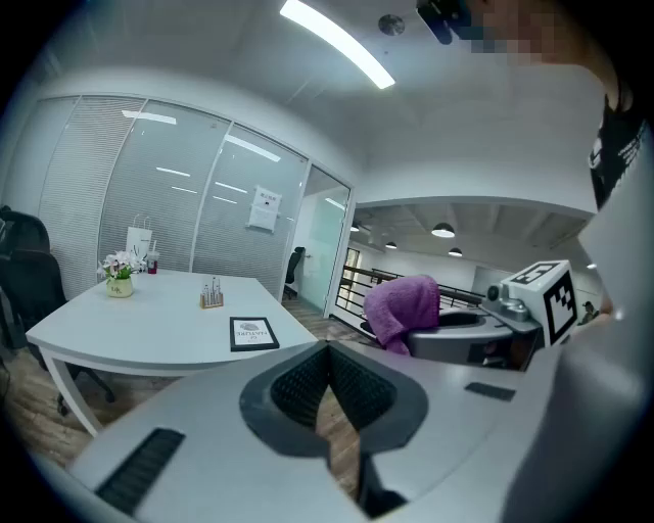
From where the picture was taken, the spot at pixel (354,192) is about 253 centimeters away.
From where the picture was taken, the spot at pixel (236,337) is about 42 centimeters away.
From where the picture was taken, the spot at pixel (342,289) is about 308 centimeters away.
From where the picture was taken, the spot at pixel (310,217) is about 302 centimeters away.
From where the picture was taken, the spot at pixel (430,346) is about 11 centimeters away.
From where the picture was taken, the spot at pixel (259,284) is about 112 centimeters away.
